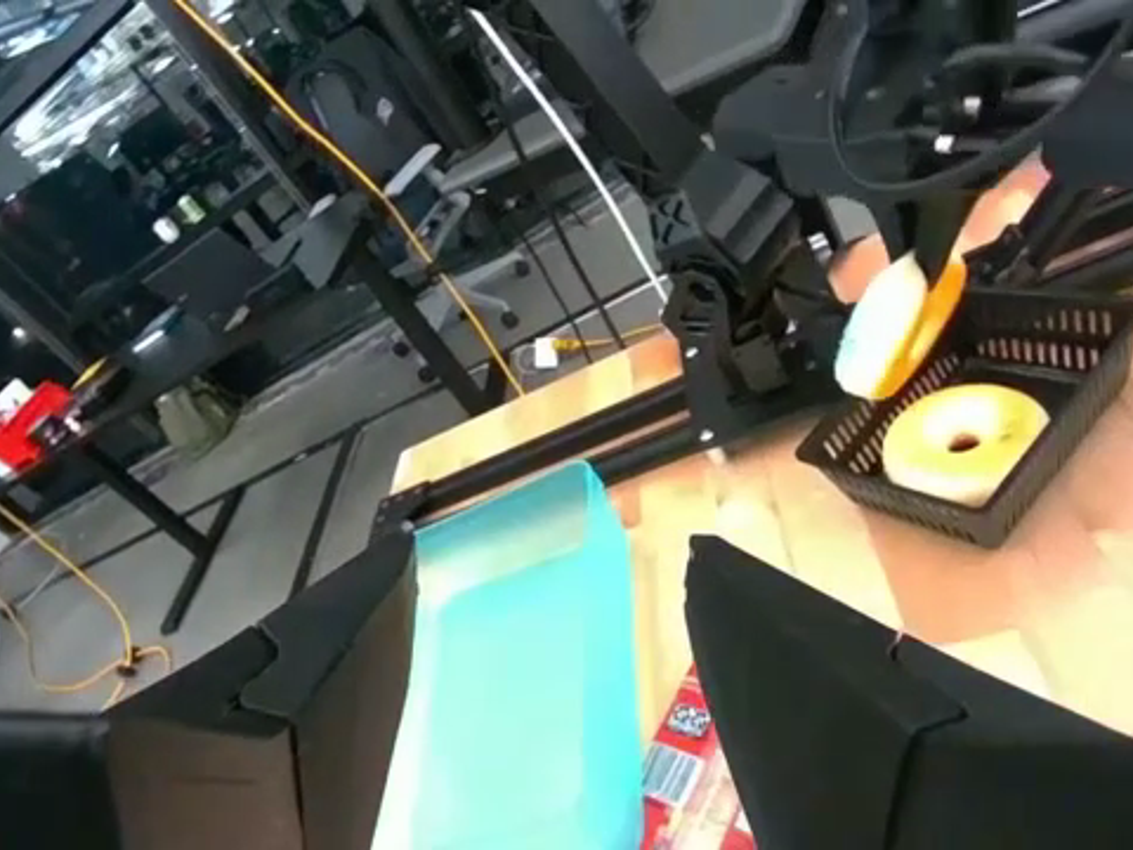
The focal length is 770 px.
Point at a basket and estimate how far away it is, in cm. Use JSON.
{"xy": [1044, 343], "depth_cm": 43.7}
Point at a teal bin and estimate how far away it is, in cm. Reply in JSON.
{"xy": [520, 740], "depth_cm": 48.1}
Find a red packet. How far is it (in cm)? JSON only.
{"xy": [692, 806], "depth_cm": 37.7}
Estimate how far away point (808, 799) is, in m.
0.073
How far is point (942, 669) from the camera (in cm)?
6.6
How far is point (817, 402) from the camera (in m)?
0.508
